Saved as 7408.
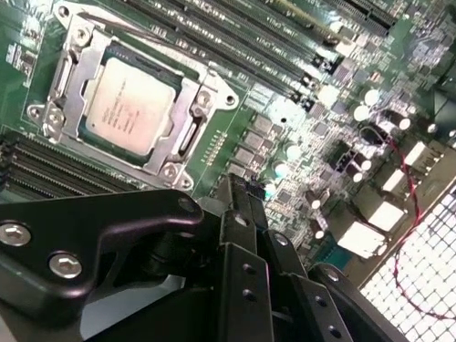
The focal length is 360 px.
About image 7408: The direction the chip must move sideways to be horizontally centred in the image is right.
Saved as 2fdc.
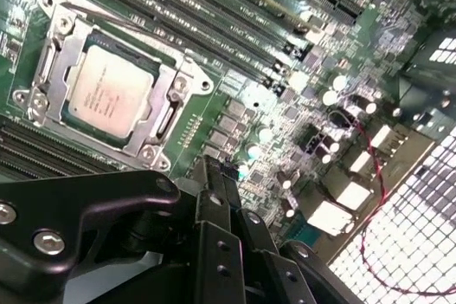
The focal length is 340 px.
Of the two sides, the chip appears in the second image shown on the left.
